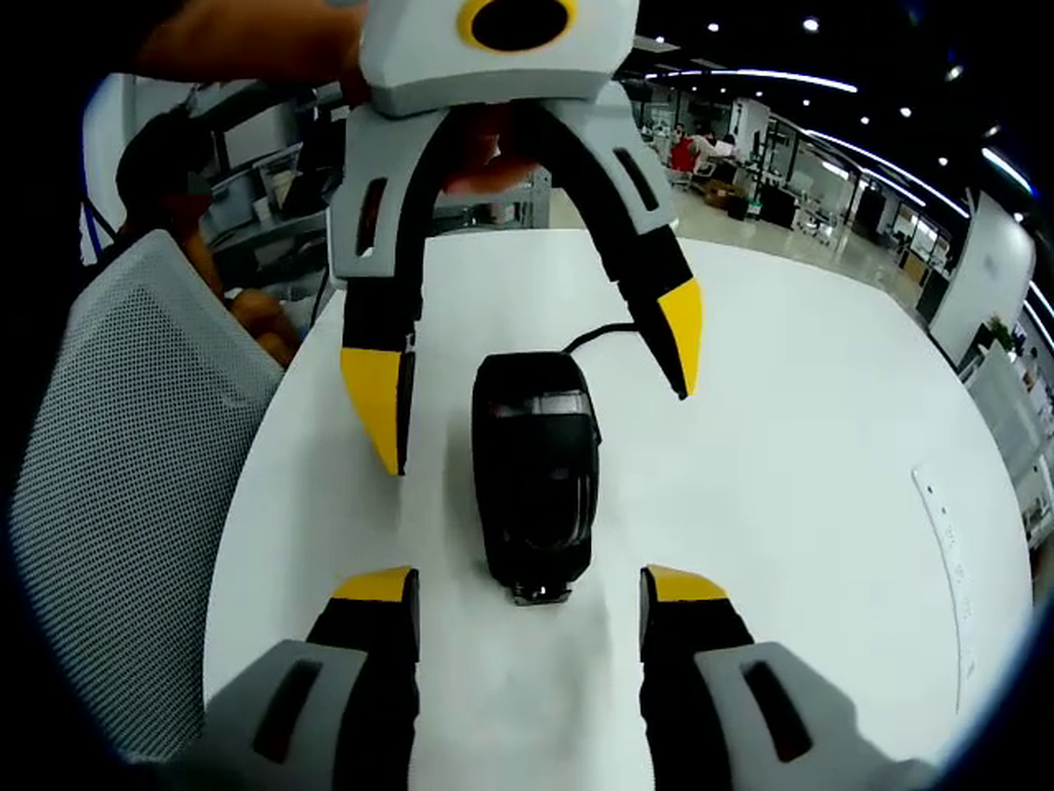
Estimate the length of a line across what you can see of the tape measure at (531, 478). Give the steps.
Actual size ≈ 4.3 cm
Opposite edges: (474, 480), (598, 476)
Size in the image = sqrt((598 - 474)^2 + (480 - 476)^2) = 124 px
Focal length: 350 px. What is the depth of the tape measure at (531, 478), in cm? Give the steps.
Depth = focal length * actual size / size in the image = 350 * 4.3 / 124 = 12.1 cm
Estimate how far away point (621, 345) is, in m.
0.27
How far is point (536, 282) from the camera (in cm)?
33.7
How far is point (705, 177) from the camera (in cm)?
335.5
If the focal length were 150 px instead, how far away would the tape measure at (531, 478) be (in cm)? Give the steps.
Depth = focal length * actual size / size in the image = 150 * 4.3 / 124 = 5.2 cm
